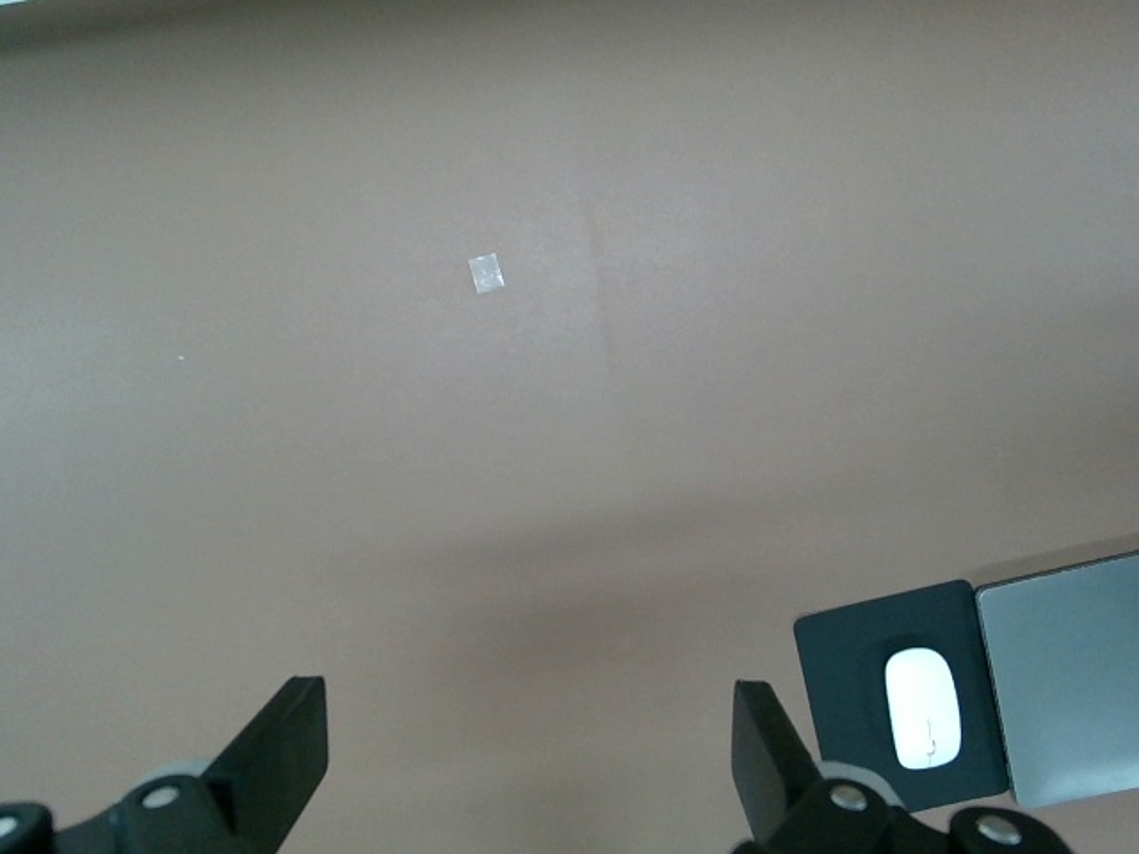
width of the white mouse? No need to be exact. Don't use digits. six centimetres
